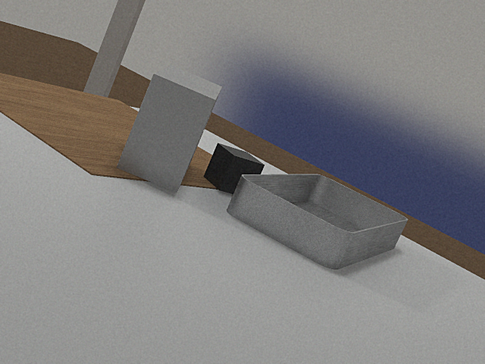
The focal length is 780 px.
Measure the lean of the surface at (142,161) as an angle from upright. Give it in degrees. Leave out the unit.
0

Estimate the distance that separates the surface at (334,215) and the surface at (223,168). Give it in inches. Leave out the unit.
6.7

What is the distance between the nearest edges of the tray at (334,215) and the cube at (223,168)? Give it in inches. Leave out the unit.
0.5

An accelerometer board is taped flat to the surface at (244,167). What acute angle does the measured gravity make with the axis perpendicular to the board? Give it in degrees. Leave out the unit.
90

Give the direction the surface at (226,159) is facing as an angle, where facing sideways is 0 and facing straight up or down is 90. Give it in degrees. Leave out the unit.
0

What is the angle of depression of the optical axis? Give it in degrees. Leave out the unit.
11

